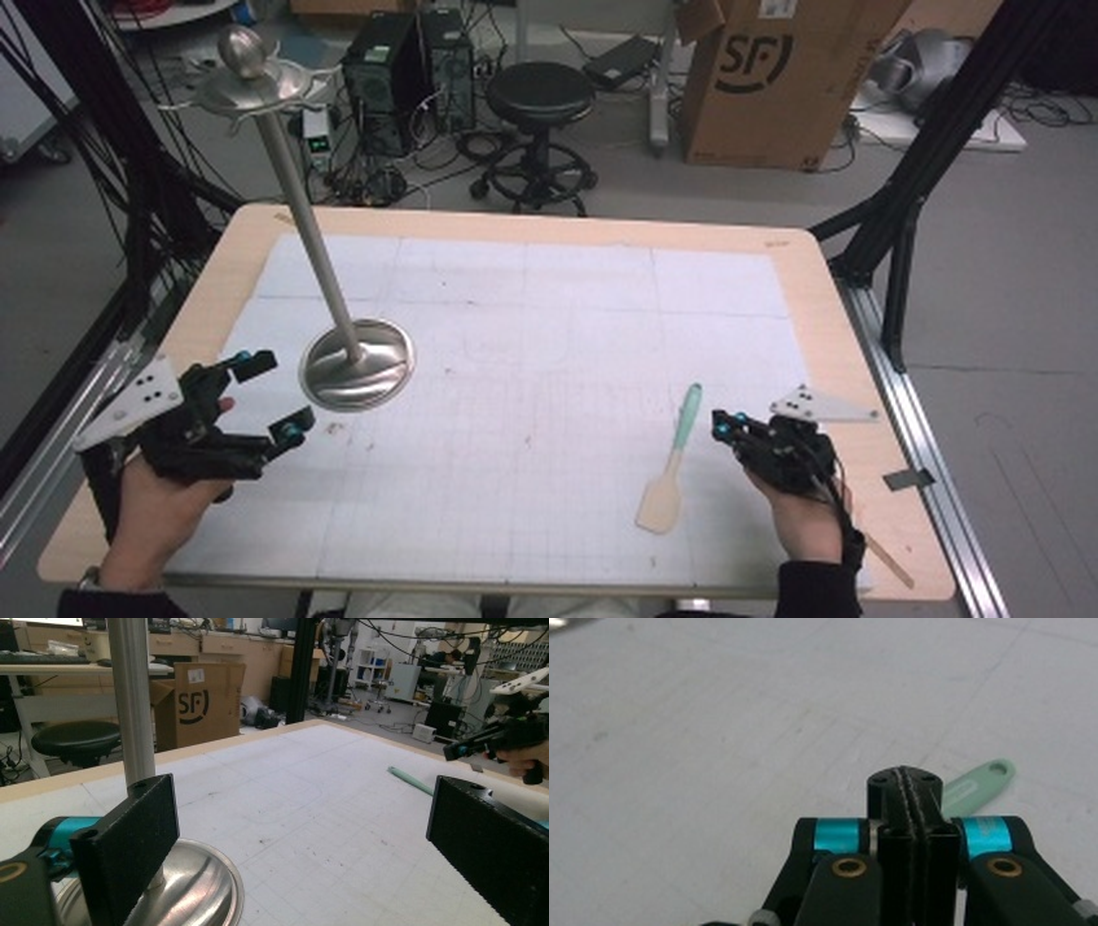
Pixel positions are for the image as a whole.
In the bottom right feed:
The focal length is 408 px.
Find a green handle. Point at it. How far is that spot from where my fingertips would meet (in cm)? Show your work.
Where the fingertips would meet: pixel (890, 811), depth ~ 11.2 cm
Green handle: pixel (977, 779), depth ~ 18.9 cm
Ahead = object depth - fingertip depth = 18.9 - 11.2 = 7.7 cm
Right of the fingertips ~ 4.7 cm
Down from the fingertips ~ -1.0 cm
Total distance = sqrt(ahead**2 + right**2 + down**2) = sqrt(7.7**2 + 4.7**2 + (-1.0)**2) = 9.1 cm
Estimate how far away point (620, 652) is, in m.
0.315
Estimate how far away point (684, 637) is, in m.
0.319
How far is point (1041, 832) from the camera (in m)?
0.169
